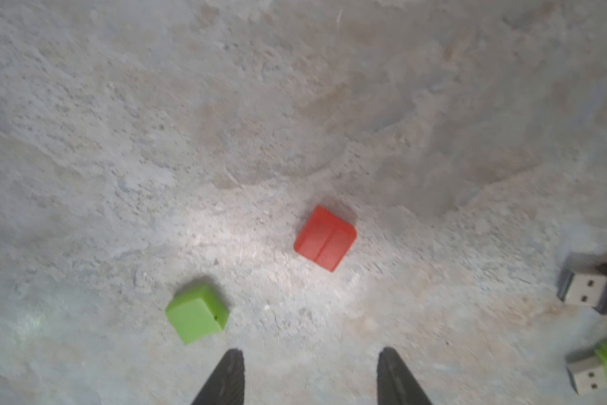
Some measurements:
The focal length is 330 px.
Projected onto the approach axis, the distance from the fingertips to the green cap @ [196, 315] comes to 28 millimeters.
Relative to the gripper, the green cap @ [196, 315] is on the left.
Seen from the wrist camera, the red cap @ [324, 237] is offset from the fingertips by 4 millimeters to the right.
